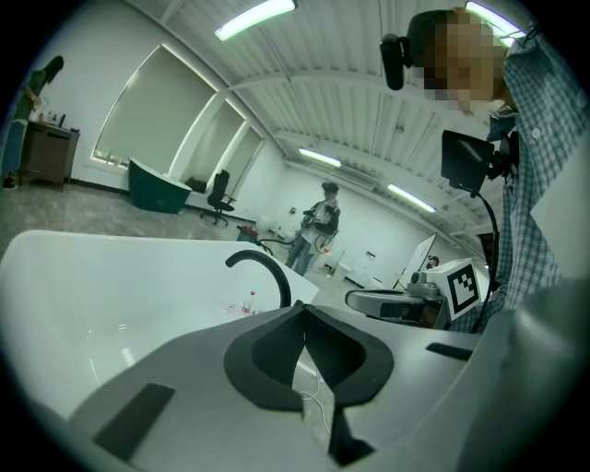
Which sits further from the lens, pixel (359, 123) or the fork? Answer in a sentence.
The camera can't see the fork from here.
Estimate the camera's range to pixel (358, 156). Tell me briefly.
Roughly 260 cm from the viewpoint.
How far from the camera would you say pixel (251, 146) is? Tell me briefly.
About 342 cm.
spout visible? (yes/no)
yes
